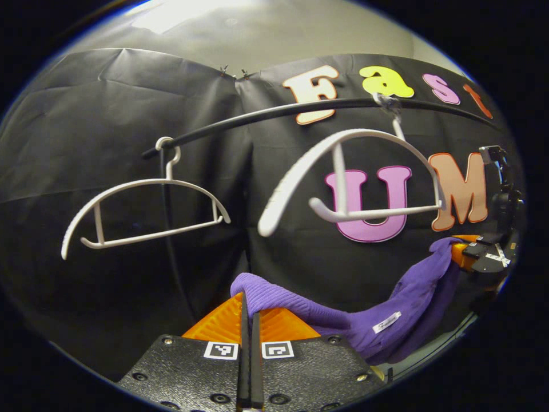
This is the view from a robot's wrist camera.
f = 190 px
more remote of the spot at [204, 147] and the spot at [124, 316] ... The spot at [204, 147].
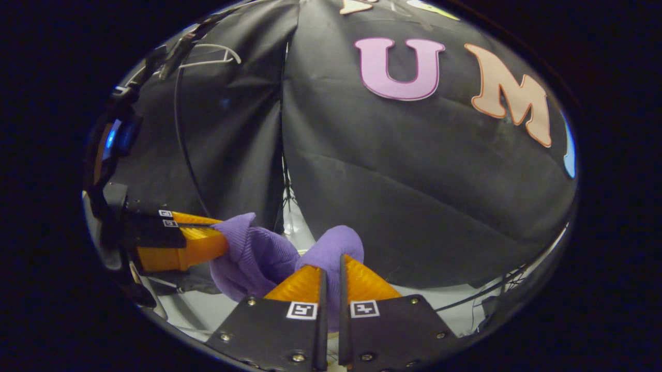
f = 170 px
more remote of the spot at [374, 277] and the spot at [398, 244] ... The spot at [398, 244].
